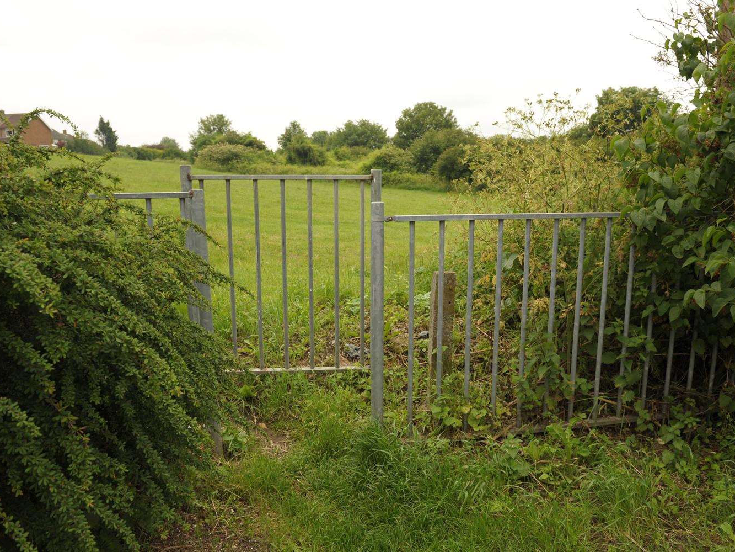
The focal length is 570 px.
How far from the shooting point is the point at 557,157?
3910mm

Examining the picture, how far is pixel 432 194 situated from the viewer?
18685mm

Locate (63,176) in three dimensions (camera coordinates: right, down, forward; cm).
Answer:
(-133, -43, 250)

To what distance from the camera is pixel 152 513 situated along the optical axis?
84.9 inches

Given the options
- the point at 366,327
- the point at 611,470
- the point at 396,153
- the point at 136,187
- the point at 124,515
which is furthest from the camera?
the point at 396,153

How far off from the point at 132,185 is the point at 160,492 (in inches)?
590

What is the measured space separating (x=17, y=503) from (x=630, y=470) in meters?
2.94

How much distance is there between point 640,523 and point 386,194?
50.7 ft

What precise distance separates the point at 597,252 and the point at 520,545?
188cm

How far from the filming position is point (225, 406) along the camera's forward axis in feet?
8.85

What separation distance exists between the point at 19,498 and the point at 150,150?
45.2 metres

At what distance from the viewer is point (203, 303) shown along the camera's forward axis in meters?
2.86

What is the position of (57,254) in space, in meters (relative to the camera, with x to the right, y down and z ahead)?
(-1.02, -0.07, 1.88)

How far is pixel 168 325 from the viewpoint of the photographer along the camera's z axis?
242cm

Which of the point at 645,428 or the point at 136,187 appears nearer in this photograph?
the point at 645,428

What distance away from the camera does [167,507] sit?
7.32ft

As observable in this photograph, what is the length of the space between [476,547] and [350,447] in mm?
928

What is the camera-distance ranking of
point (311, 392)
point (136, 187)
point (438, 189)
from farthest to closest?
point (438, 189) > point (136, 187) > point (311, 392)

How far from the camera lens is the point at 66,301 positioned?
1898mm

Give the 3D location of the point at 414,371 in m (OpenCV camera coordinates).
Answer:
(0.35, 0.69, 4.15)

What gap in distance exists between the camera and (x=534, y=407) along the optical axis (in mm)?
3585

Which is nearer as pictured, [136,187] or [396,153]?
[136,187]

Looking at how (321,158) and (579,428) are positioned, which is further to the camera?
(321,158)
